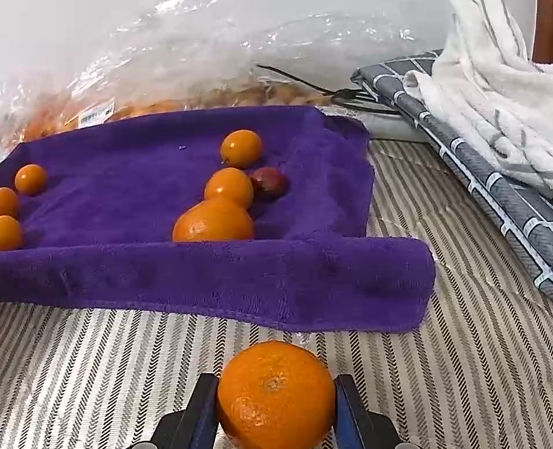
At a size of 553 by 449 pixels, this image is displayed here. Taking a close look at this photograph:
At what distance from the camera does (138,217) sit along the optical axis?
24.1 cm

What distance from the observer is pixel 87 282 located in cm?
17.0

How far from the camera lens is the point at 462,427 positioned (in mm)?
116

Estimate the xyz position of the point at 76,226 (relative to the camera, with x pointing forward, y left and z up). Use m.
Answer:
(0.241, 0.150, 0.004)

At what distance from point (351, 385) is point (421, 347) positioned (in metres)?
0.07

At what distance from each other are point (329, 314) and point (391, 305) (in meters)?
0.03

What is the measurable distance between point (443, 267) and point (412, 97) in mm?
169

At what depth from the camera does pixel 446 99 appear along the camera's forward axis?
0.844 feet

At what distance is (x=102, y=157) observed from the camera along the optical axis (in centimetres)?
33.3

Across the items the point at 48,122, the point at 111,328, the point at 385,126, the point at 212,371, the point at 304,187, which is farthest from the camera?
the point at 48,122

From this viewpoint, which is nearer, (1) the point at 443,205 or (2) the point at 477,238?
(2) the point at 477,238

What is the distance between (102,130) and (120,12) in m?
0.22

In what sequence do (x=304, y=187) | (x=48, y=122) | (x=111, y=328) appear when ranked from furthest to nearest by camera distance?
(x=48, y=122), (x=304, y=187), (x=111, y=328)

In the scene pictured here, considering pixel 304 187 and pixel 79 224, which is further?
pixel 79 224

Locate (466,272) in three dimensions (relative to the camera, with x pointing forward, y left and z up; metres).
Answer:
(0.193, -0.115, -0.025)

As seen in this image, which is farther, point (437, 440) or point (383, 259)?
point (383, 259)

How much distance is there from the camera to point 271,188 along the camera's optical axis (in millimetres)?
238

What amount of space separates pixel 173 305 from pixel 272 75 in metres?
0.31

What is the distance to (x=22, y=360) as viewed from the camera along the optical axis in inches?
5.94

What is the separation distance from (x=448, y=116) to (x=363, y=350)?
20.1cm

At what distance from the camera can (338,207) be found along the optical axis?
187 millimetres

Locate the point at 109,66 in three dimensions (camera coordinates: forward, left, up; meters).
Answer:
(0.397, 0.212, 0.216)

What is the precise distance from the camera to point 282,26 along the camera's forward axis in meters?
0.34
